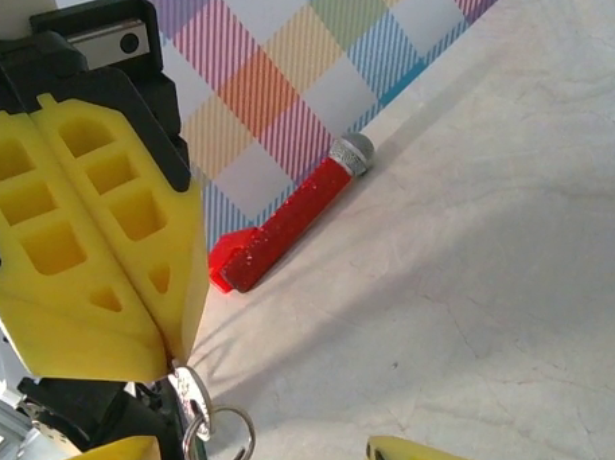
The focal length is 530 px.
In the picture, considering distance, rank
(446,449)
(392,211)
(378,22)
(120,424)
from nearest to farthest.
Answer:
(446,449) < (120,424) < (392,211) < (378,22)

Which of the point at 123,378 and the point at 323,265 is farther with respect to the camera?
the point at 323,265

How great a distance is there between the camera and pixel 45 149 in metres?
0.109

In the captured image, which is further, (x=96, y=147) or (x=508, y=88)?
(x=508, y=88)

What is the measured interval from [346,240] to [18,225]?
0.467 m

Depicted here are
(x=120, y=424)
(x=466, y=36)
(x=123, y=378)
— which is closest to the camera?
(x=123, y=378)

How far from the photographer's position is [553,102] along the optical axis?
1.637ft

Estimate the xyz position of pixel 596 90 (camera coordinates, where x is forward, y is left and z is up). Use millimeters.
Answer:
(472, -239, 115)

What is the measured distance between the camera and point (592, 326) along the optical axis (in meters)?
0.316

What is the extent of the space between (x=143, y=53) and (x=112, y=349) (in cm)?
9.9

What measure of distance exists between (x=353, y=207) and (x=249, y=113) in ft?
0.811

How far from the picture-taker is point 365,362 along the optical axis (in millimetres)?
408

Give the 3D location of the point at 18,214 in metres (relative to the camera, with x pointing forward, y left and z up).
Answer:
(0.103, 0.059, 0.003)

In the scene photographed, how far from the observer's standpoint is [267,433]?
419 mm

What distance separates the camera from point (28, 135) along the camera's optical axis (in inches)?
4.29

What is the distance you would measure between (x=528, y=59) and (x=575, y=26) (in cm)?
5.0

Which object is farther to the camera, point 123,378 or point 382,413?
point 382,413

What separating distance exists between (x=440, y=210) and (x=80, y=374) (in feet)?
1.378

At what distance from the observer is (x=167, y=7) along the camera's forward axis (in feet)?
2.220

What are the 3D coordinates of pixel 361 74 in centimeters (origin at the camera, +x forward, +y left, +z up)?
(79.3, -7.6, 22.4)

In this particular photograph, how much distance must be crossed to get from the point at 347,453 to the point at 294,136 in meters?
0.518

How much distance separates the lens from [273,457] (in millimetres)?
394

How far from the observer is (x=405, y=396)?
0.360 meters
